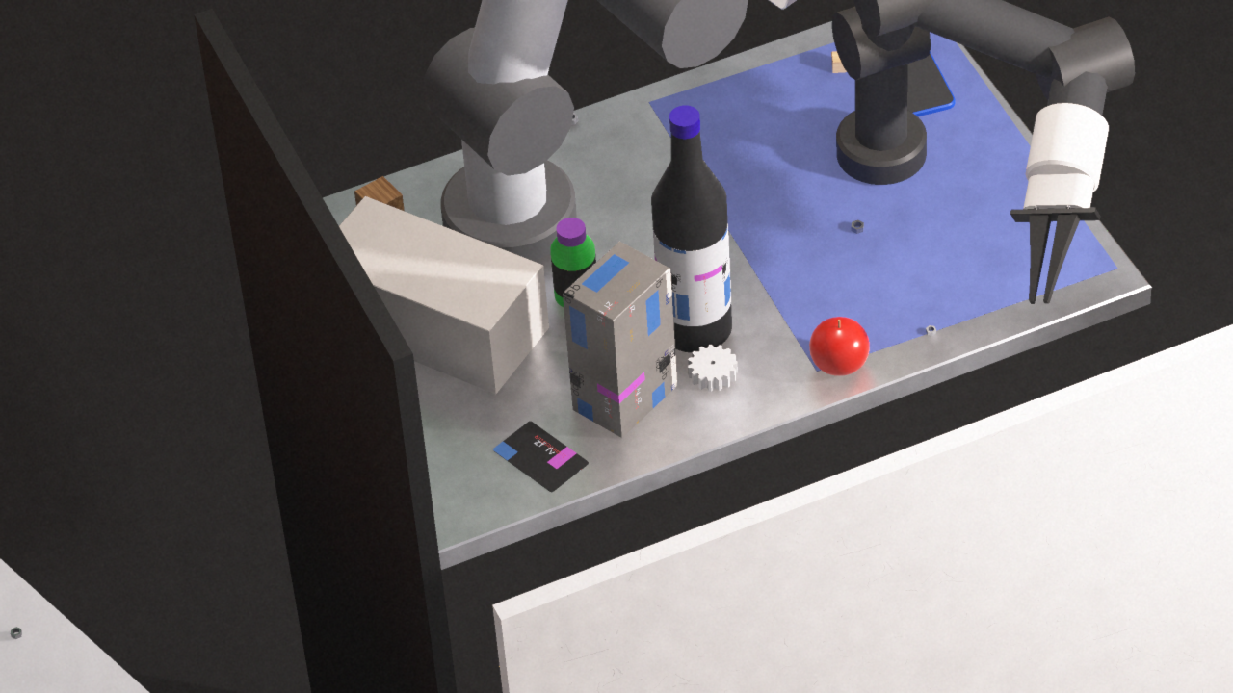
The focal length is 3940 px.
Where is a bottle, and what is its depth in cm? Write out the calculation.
Position in the image: (693, 238)
Edge pixels: (653, 230), (727, 227)
Size in the image = sqrt((727 - 653)**2 + (230 - 227)**2) = 74 px
Physical size ~ 7.4 cm
Distance = focal length * physical size / size in the image = 3940 * 7.4 / 74 = 394.0 cm
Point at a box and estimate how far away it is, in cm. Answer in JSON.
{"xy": [451, 293], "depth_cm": 400.9}
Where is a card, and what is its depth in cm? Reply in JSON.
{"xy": [540, 456], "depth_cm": 397.6}
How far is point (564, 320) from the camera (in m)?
3.922
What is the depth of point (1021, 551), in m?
3.888
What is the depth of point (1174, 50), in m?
5.598
